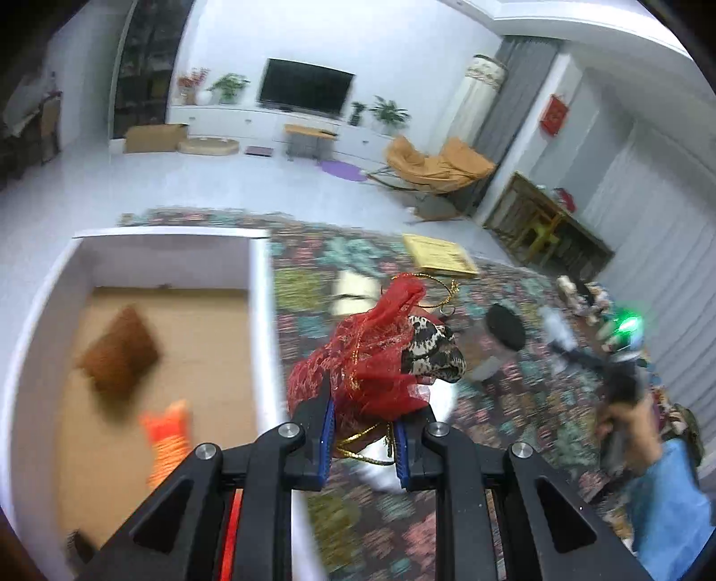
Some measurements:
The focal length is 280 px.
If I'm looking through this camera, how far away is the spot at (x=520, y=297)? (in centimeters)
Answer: It's roughly 73.5 cm from the lens.
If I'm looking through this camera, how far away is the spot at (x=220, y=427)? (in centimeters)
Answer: It's roughly 26.7 cm from the lens.
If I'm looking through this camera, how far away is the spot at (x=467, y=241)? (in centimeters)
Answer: It's roughly 234.2 cm from the lens.
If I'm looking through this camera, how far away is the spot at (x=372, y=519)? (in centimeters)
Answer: It's roughly 25.1 cm from the lens.
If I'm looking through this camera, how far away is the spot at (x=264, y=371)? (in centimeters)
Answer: It's roughly 23.5 cm from the lens.
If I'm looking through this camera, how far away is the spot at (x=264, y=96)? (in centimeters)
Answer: It's roughly 203.1 cm from the lens.
